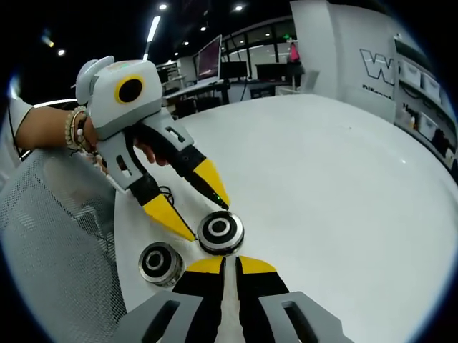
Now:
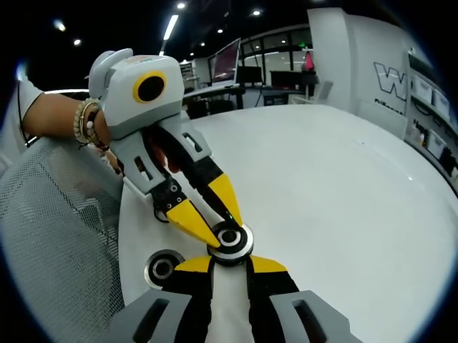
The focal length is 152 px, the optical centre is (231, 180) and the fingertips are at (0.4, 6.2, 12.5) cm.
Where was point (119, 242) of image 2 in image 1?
[115, 242]
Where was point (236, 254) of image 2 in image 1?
[225, 243]
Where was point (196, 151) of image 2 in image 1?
[179, 142]
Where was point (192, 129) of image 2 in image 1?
[175, 124]
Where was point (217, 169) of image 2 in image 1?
[201, 155]
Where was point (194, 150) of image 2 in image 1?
[177, 141]
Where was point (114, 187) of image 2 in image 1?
[109, 192]
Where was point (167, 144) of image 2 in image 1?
[152, 140]
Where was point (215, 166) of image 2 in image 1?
[198, 153]
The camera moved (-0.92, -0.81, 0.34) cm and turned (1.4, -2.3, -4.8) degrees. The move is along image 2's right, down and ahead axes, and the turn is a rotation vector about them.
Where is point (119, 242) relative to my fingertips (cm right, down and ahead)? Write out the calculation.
Same point in image 1: (115, 242)
Lens distortion: too large to triangulate
Depth ≈ 13.8 cm
Right of the camera ≈ -13.9 cm
Down from the camera ≈ 7.7 cm
Offset = (right, down, depth) − fingertips = (-13.9, 7.7, 13.8) − (0.4, 6.2, 12.5) = (-14.3, 1.5, 1.3) cm
Is that point where the fingertips would close? no
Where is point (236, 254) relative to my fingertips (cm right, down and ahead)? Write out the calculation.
Same point in image 1: (225, 243)
Lens distortion: too large to triangulate
Depth ≈ 11.1 cm
Right of the camera ≈ 0.4 cm
Down from the camera ≈ 5.9 cm
Offset = (right, down, depth) − fingertips = (0.4, 5.9, 11.1) − (0.4, 6.2, 12.5) = (0.0, -0.3, -1.4) cm
Is that point where the fingertips would close? yes
